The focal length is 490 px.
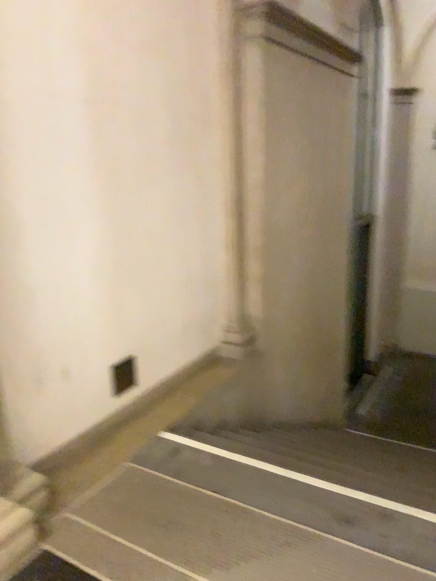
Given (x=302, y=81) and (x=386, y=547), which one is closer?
(x=386, y=547)

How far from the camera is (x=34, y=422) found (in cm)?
239

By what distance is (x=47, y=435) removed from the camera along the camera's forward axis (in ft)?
8.13

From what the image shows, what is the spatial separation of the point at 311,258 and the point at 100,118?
2519 millimetres

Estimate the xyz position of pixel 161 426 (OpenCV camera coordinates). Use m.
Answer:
(-0.35, 0.83, 2.94)

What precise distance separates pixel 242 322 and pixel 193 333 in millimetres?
527

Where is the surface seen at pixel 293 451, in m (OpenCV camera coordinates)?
(0.50, 1.11, 3.30)

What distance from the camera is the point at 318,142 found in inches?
172

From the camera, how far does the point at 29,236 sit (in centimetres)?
225

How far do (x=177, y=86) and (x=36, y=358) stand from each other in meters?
1.90

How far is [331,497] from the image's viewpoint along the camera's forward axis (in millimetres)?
2240

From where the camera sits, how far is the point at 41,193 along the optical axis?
2.28m

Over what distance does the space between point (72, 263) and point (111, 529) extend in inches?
49.9

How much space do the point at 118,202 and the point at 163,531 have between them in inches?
66.9

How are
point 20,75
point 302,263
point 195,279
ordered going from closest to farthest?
1. point 20,75
2. point 195,279
3. point 302,263

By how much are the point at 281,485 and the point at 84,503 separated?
3.06 ft

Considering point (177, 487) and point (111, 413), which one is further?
point (111, 413)

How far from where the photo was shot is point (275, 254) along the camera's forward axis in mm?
3906

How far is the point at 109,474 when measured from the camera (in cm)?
247

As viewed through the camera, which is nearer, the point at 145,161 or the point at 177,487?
the point at 177,487

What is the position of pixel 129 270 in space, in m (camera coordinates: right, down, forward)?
(-0.53, -0.11, 2.89)

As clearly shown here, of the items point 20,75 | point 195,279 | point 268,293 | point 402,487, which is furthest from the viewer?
point 268,293

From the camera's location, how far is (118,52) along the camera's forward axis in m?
2.63
